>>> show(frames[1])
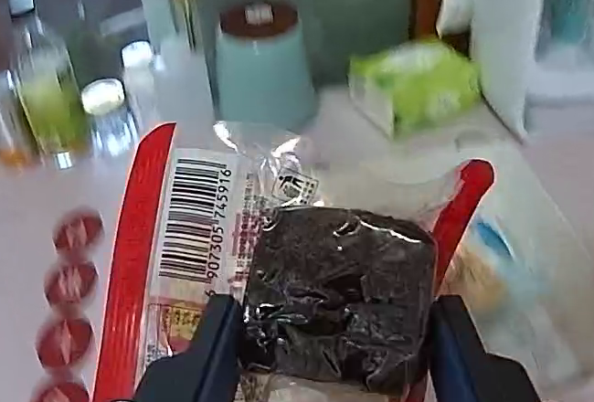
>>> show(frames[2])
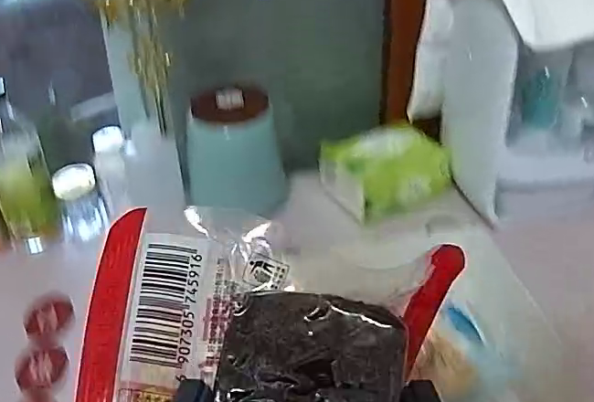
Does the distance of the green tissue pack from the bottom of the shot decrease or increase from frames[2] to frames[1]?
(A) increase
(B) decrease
(A) increase
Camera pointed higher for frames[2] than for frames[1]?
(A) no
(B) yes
(B) yes
